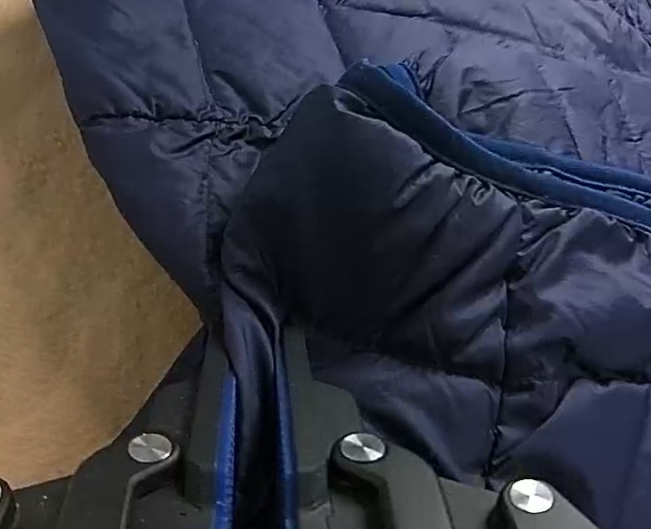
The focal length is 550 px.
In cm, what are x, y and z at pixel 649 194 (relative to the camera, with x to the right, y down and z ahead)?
(11.7, -2.1, 17.0)

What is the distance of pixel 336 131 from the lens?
0.403 feet

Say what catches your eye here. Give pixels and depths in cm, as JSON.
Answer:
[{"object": "tan blanket", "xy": [0, 246], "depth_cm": 14.6}]

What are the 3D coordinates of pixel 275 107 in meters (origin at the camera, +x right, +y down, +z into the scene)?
(-0.015, -0.049, 0.165)

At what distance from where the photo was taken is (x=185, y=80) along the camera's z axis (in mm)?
161

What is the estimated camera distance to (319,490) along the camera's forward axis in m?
0.073

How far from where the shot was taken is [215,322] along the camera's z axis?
0.121 metres

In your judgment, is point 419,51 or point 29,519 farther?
point 419,51

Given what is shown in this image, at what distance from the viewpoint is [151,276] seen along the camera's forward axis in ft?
0.504

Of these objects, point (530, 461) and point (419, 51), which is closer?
point (530, 461)

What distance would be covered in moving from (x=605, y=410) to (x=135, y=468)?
12.6cm

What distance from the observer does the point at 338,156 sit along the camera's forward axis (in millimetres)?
124

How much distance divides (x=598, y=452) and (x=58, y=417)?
0.484 feet

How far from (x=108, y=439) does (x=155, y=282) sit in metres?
0.048

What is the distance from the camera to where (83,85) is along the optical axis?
0.497ft

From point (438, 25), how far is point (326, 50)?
5.7 centimetres

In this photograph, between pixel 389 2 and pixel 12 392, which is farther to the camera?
pixel 389 2

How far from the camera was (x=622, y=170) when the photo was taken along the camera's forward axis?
0.169 meters
